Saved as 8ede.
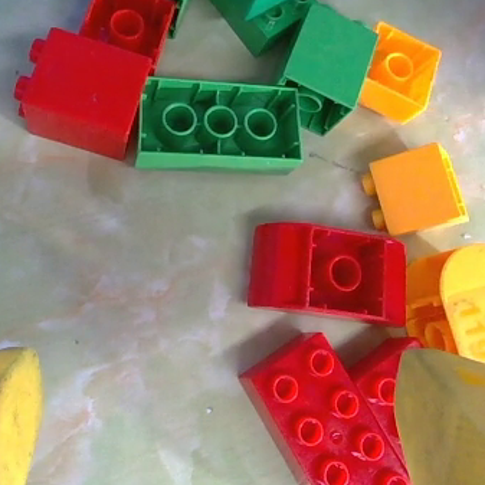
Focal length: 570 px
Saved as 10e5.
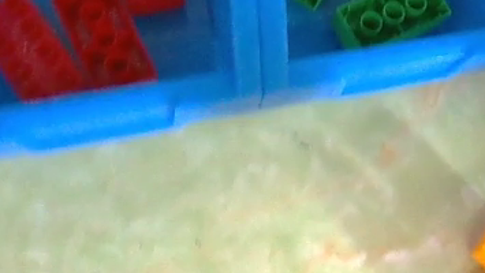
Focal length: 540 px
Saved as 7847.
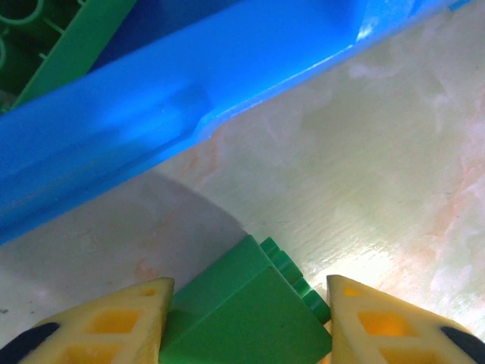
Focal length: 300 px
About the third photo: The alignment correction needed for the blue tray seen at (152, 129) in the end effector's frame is 1.6 cm left and 5.5 cm up.
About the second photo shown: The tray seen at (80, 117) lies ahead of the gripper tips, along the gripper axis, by 13.2 cm.
